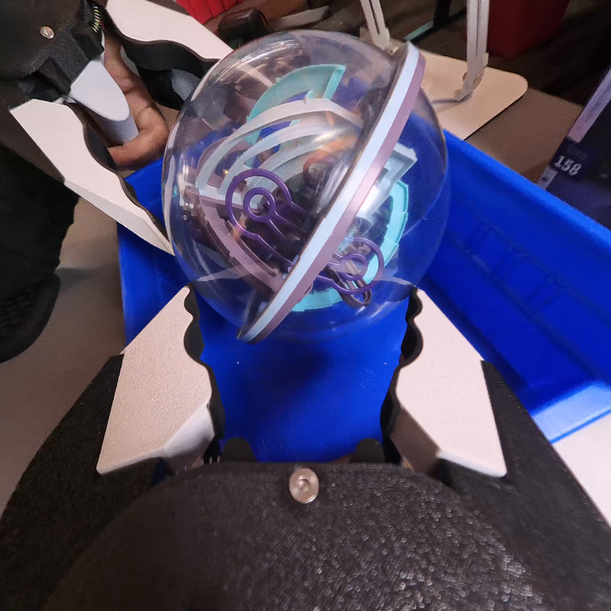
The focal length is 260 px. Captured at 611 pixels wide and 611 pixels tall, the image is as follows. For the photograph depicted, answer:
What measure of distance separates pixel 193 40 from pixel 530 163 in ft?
0.963

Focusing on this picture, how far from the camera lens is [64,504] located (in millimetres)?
50

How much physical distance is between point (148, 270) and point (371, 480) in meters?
0.194

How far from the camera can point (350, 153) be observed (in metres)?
0.091

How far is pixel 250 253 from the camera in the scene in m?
0.104

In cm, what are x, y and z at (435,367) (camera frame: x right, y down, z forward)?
(4.1, 1.9, 8.0)

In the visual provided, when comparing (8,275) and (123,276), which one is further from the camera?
(8,275)

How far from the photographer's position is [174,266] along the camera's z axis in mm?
214

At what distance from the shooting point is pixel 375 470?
0.052 m

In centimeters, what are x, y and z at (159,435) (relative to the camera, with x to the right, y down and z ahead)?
(-3.5, 3.1, 6.1)

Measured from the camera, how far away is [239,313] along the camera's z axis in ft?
0.387

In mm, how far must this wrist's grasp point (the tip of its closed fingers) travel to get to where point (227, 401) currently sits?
130

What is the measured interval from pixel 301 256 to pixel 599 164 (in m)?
0.244

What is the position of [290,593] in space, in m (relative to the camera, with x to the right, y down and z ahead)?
(-0.002, 0.042, 0.038)

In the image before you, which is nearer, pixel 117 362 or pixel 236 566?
pixel 236 566

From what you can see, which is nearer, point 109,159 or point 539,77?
point 109,159

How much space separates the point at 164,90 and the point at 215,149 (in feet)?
0.414

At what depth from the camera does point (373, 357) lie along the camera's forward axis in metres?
0.201

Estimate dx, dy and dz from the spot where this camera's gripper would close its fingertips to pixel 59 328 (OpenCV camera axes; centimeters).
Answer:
(-29.7, 4.2, 15.7)

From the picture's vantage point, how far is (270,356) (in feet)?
0.727

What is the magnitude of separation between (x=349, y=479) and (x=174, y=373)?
5.7cm

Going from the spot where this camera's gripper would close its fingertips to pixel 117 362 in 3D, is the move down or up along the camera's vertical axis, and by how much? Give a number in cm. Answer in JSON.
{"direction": "down", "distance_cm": 3.3}

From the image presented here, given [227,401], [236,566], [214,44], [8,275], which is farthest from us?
[8,275]

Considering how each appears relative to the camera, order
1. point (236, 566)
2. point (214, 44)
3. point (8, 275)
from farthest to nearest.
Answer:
point (8, 275)
point (214, 44)
point (236, 566)

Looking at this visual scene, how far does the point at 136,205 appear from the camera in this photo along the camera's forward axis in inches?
5.57

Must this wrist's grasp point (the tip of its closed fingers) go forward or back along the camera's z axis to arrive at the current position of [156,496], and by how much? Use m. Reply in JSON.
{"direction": "back", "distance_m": 0.105}

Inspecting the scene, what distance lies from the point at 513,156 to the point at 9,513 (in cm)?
37.7
